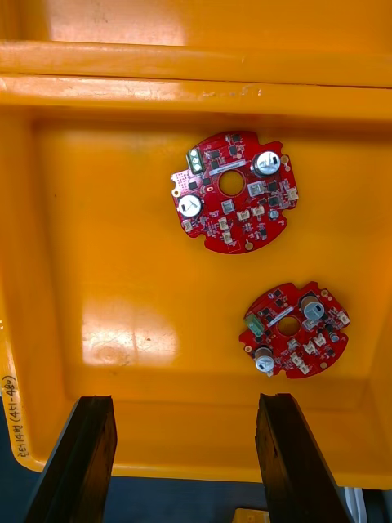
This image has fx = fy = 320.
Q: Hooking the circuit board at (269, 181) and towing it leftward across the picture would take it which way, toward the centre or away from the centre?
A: toward the centre
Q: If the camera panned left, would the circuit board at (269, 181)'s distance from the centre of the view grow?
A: yes
